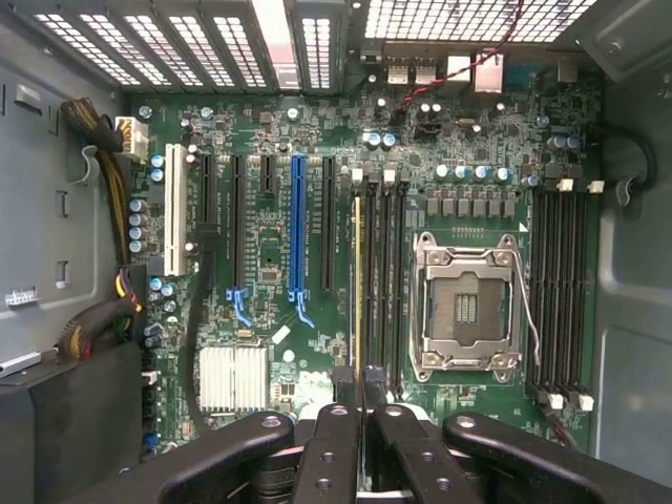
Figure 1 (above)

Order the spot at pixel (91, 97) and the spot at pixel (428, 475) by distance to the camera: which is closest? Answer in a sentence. The spot at pixel (428, 475) is nearer.
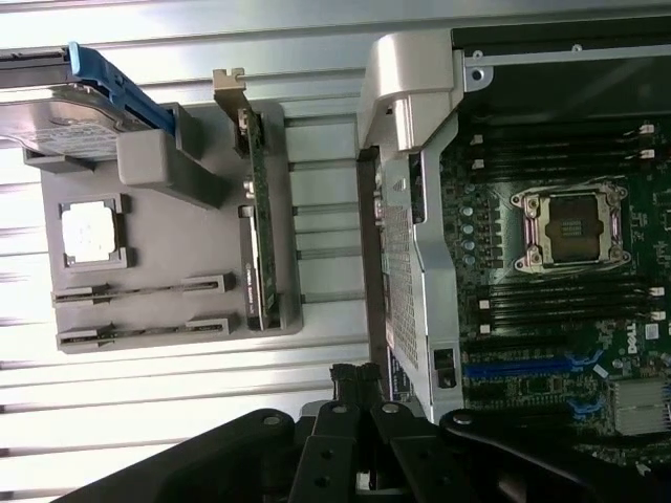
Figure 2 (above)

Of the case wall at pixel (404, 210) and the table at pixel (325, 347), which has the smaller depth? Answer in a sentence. It looks like the case wall is nearer.
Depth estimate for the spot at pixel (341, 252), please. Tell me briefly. Somewhere near 37 centimetres.
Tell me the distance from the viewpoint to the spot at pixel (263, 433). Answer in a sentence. Its depth is about 9 centimetres.
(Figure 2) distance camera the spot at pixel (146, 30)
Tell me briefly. Approximately 37 centimetres.
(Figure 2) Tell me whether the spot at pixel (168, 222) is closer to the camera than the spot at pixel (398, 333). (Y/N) N.
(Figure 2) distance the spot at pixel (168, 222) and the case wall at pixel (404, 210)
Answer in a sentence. That's roughly 22 centimetres.
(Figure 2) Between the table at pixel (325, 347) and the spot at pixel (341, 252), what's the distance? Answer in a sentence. That's roughly 9 centimetres.
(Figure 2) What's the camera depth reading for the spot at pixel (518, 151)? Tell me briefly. Approximately 35 centimetres.
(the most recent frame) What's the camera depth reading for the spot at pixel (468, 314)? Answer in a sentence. The spot at pixel (468, 314) sits about 35 centimetres away.
